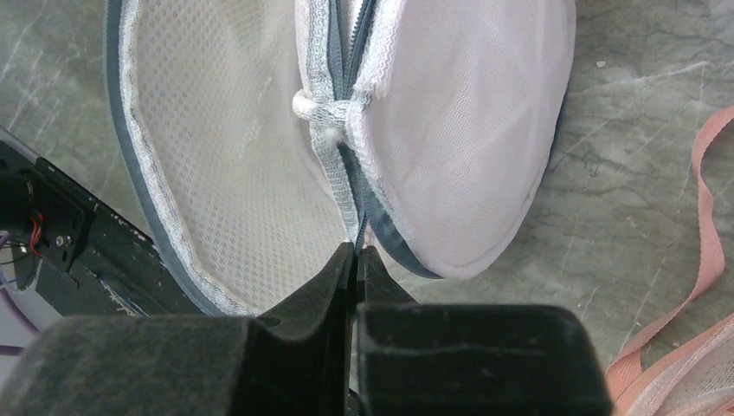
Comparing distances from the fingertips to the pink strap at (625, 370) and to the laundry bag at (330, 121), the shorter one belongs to the laundry bag.
